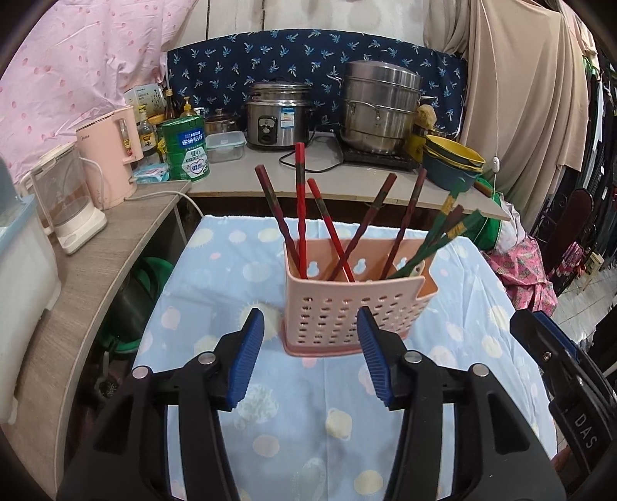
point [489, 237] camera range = 765 mm.
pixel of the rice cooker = [278, 116]
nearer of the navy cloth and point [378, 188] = Point [378, 188].
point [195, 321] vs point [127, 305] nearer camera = Point [195, 321].
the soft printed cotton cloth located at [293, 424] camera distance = 220 mm.
